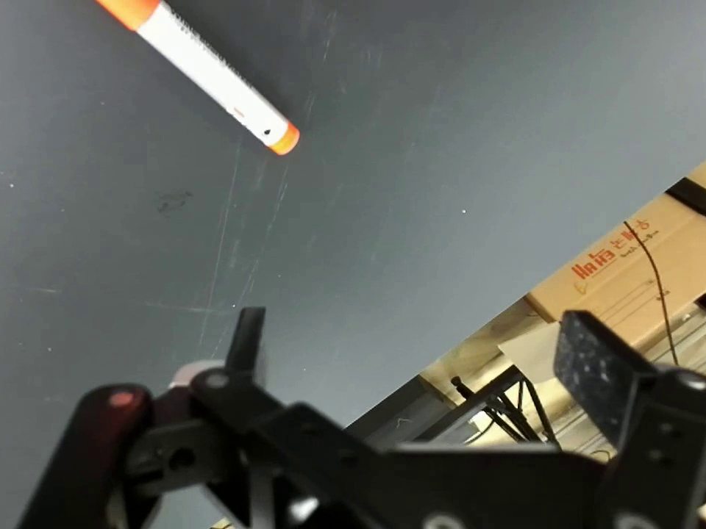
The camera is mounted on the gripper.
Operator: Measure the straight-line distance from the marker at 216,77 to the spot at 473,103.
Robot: 0.157 m
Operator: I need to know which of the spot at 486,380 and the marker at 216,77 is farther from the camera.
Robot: the spot at 486,380
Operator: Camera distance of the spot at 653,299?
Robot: 1.284 m
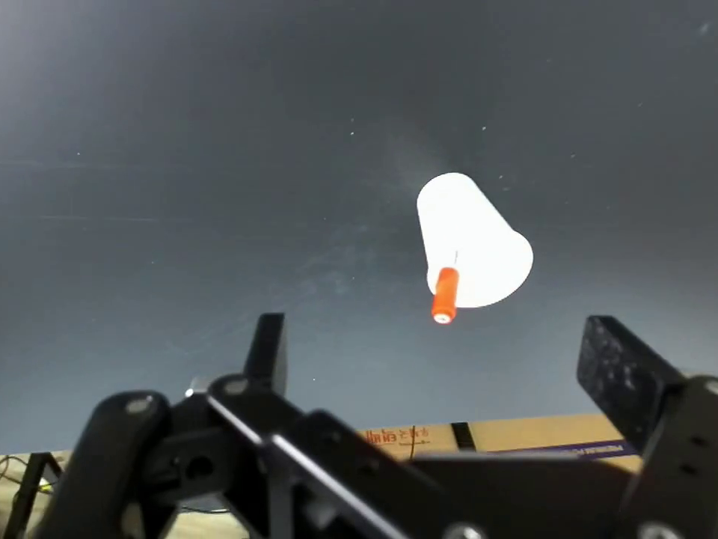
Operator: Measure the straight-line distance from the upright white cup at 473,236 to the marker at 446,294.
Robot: 0.055 m
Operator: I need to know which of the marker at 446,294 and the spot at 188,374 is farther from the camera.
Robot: the spot at 188,374
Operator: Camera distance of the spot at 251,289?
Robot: 0.600 m
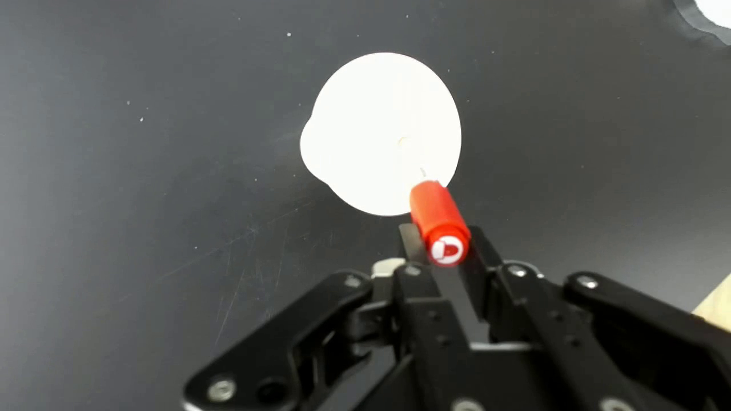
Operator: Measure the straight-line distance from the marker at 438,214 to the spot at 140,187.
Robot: 0.223 m
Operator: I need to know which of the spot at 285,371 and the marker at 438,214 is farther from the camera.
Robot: the marker at 438,214
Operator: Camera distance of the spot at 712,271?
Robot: 0.516 m
